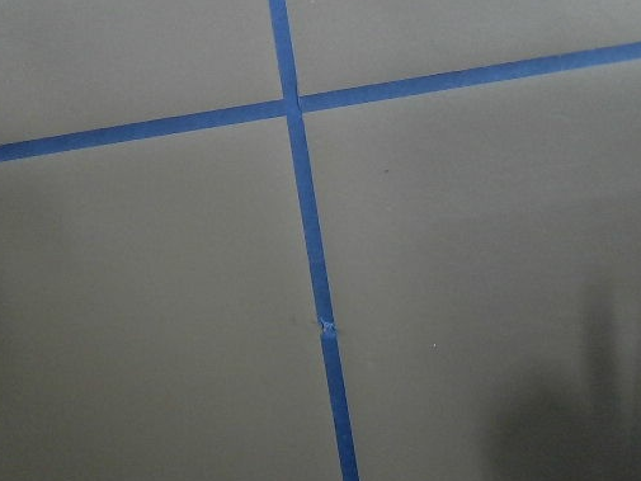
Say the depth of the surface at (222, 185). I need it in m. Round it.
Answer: 0.35 m
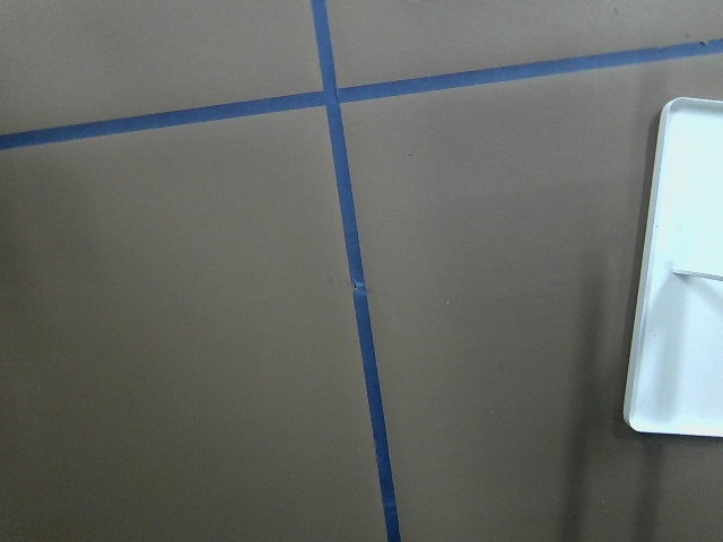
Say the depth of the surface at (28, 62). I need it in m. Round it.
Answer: 0.35 m
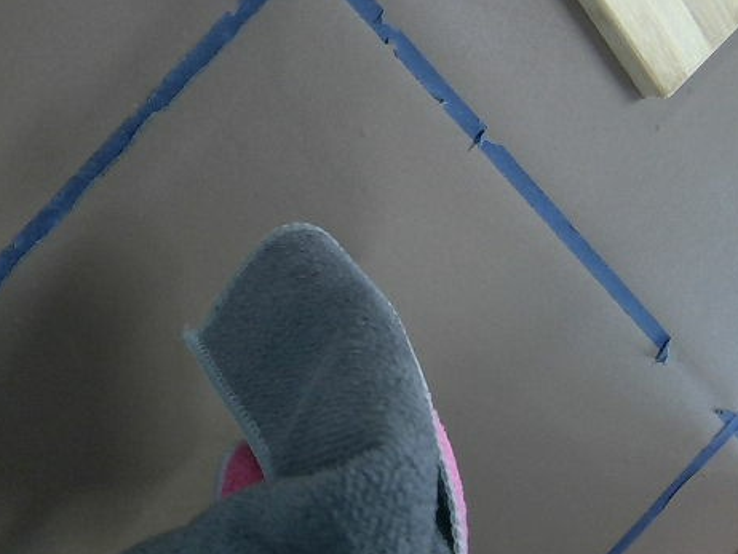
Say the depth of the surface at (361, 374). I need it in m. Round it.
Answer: 0.22 m
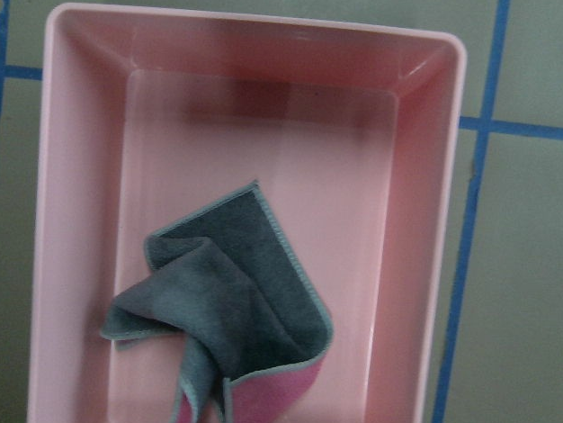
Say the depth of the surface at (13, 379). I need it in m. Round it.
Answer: 0.36 m
